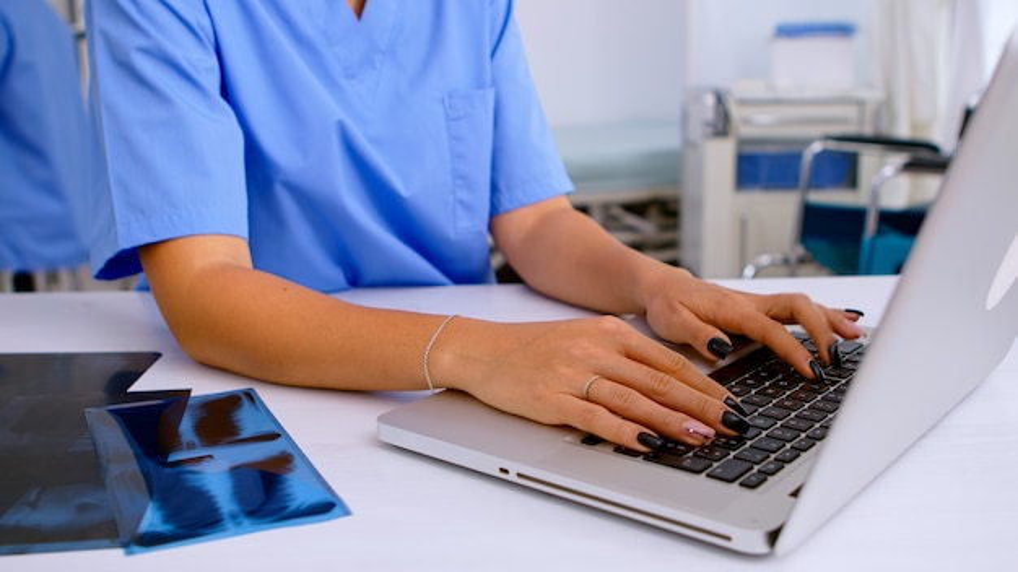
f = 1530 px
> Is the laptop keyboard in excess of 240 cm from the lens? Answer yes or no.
No.
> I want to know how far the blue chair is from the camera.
345.1 cm.
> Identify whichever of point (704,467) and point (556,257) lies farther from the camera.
Point (556,257).
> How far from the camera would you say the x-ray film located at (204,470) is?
111.0 cm.
